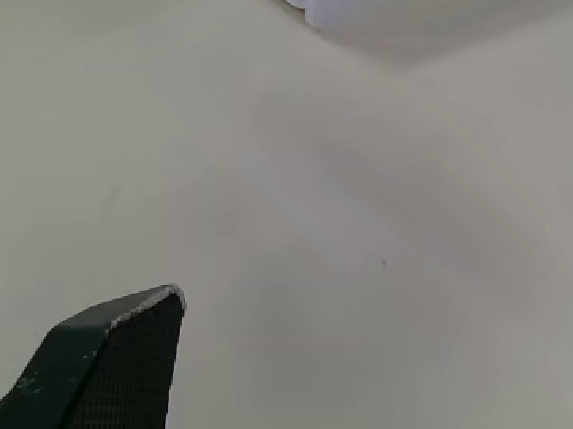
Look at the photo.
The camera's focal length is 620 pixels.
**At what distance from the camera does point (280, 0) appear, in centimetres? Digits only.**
30.0

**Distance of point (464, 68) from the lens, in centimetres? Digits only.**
28.0

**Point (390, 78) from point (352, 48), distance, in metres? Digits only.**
0.025

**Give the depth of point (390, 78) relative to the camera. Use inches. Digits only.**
10.7

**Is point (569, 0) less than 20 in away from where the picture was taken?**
yes

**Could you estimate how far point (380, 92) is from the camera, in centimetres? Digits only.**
26.7

